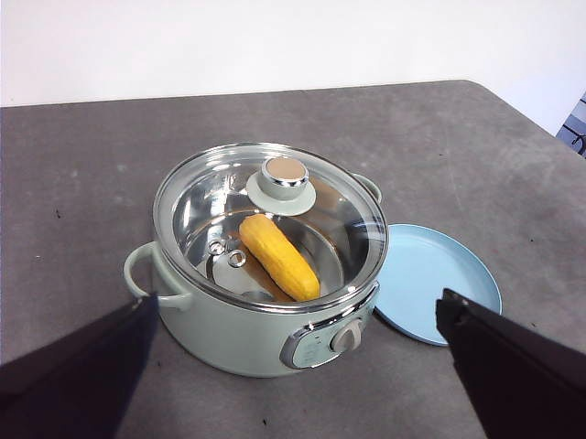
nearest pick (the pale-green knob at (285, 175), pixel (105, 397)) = pixel (105, 397)
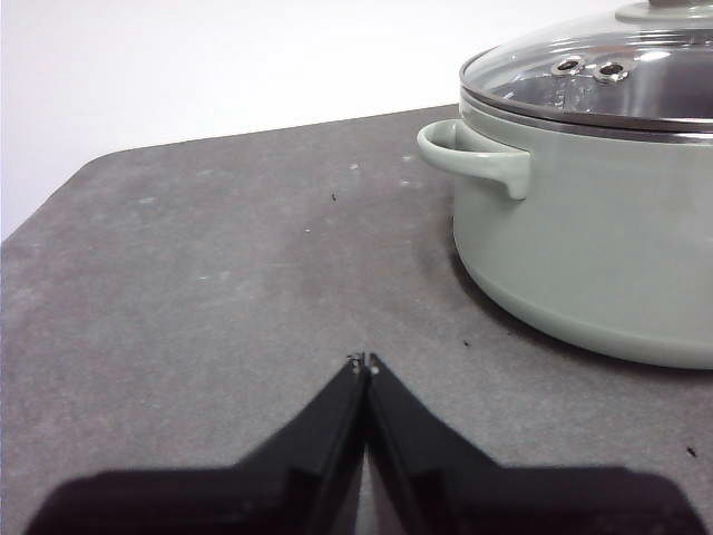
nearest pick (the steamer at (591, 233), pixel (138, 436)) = the steamer at (591, 233)
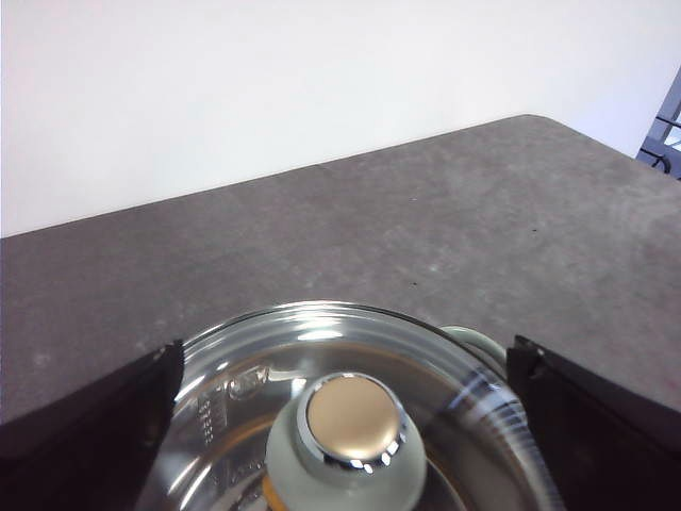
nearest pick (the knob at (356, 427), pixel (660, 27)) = the knob at (356, 427)
